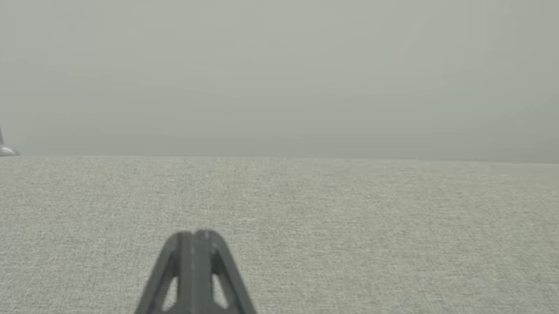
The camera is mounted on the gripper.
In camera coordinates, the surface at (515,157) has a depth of 29.3 in.
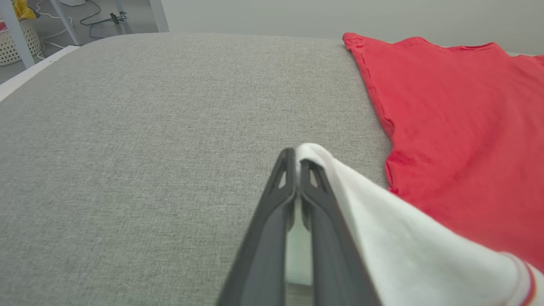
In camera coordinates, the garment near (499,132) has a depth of 8.2 in.
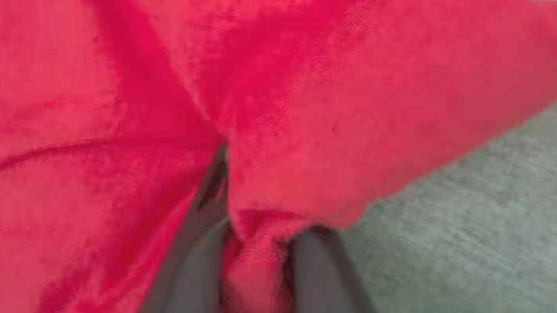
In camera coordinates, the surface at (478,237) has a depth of 3.3 in.
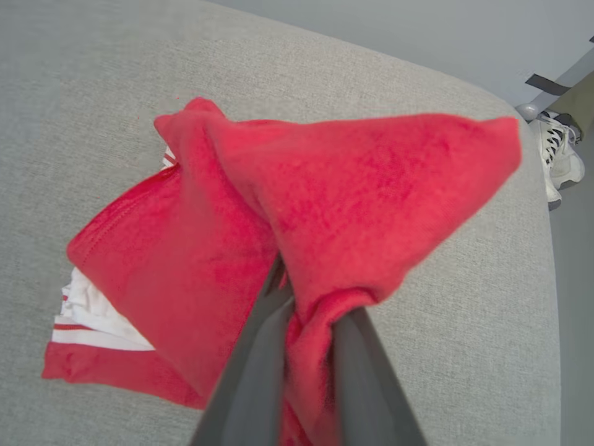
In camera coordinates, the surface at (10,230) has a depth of 8.1 in.
